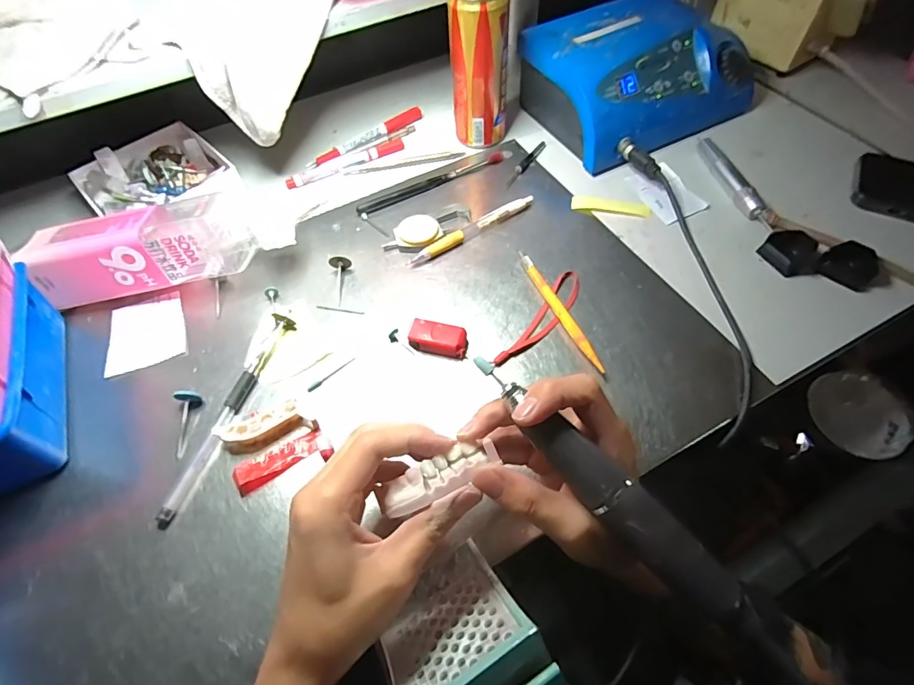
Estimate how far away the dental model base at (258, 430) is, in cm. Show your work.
Edges: (224, 447), (304, 416)
Real size across the line of sight ~ 6.1 cm
Apparent size = sqrt((304 - 224)**2 + (447 - 416)**2) = 86 px
Focal length ~ 460 px
Distance from the camera = focal length * real size / apparent size = 460 * 6.1 / 86 = 32.6 cm
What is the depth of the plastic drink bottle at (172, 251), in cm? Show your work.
Edges: (28, 274), (293, 219)
Real size across the line of sight ~ 23.6 cm
Apparent size = sqrt((293 - 28)**2 + (274 - 219)**2) = 271 px
Distance from the camera = focal length * real size / apparent size = 460 * 23.6 / 271 = 40.1 cm
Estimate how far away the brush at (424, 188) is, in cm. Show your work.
Edges: (357, 214), (509, 152)
Real size across the line of sight ~ 16.9 cm
Apparent size = sqrt((509 - 357)**2 + (214 - 152)**2) = 164 px
Distance from the camera = focal length * real size / apparent size = 460 * 16.9 / 164 = 47.4 cm
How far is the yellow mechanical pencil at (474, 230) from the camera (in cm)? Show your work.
Edges: (409, 263), (533, 196)
Real size across the line of sight ~ 13.0 cm
Apparent size = sqrt((533 - 409)**2 + (263 - 196)**2) = 141 px
Distance from the camera = focal length * real size / apparent size = 460 * 13.0 / 141 = 42.4 cm
